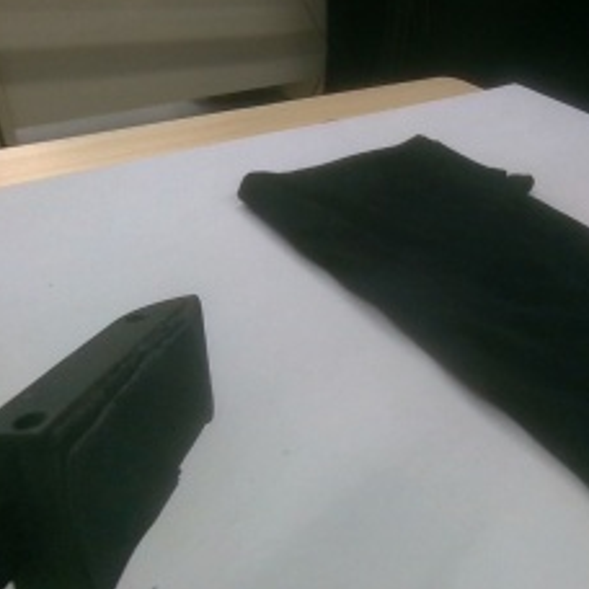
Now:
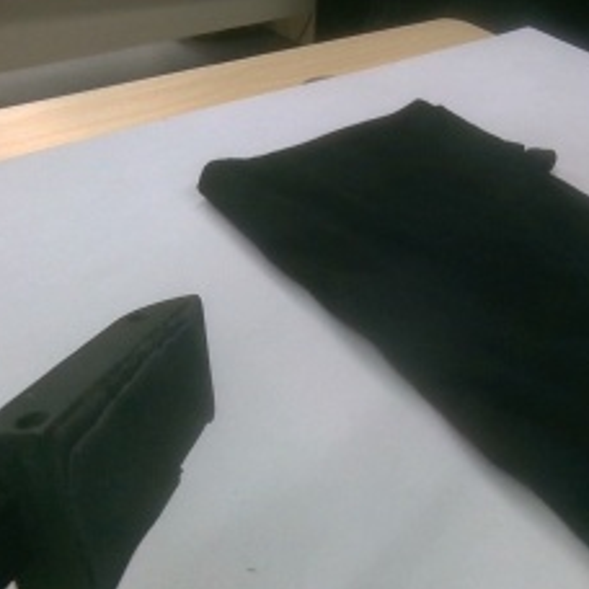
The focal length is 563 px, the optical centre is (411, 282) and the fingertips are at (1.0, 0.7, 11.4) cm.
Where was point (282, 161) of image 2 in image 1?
[307, 176]
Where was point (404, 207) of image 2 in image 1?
[406, 214]
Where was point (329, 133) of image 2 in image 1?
[345, 157]
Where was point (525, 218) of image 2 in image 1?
[507, 225]
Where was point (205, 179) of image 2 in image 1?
[244, 187]
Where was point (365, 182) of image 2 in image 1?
[374, 193]
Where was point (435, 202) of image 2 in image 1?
[432, 211]
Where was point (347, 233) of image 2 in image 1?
[361, 230]
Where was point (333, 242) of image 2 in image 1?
[350, 237]
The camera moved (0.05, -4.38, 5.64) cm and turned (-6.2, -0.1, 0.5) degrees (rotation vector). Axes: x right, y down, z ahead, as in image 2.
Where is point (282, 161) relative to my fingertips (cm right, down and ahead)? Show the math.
Same point in image 1: (307, 176)
Lens distortion: small
Without the rotation = (307, 176) rotated by (6.2, 0.1, -0.5) degrees = (304, 112)
Disparity in y = 112 - 161 = -49 px
Pixels from centre = 112 - 282 = -170 px
Depth = (focal length * move down - pixels from centre * move ahead) / disparity = (563 * (-4.38) - (-170) * 5.64) / (-49) = (-2465.94 - (-958.8)) / (-49) = -1507.14 / (-49) = 30.8 cm
Right of the camera = (x - centre x) * depth / focal length = (282 - 411) * 30.8 / 563 = -7.1 cm
Down from the camera = (y - centre y) * depth / focal length = (161 - 282) * 30.8 / 563 = -6.6 cm
From the fingertips = (right, down, depth) - fingertips = (-7.1, -6.6, 30.8) - (1.0, 0.7, 11.4) = (-8.1, -7.3, 19.4) cm
Is that point where the fingertips would close? no
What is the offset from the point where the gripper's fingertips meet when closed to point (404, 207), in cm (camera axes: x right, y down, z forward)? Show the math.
Same point in image 1: (406, 214)
Lens distortion: small
Without the rotation = (406, 214) rotated by (6.2, 0.1, -0.5) degrees = (406, 151)
Disparity in y = 151 - 207 = -56 px
Pixels from centre = 151 - 282 = -131 px
Depth = (focal length * move down - pixels from centre * move ahead) / disparity = (563 * (-4.38) - (-131) * 5.64) / (-56) = (-2465.94 - (-738.84)) / (-56) = -1727.1 / (-56) = 30.8 cm
Right of the camera = (x - centre x) * depth / focal length = (404 - 411) * 30.8 / 563 = -0.4 cm
Down from the camera = (y - centre y) * depth / focal length = (207 - 282) * 30.8 / 563 = -4.1 cm
From the fingertips = (right, down, depth) - fingertips = (-0.4, -4.1, 30.8) - (1.0, 0.7, 11.4) = (-1.4, -4.8, 19.4) cm
Is that point where the fingertips would close? no
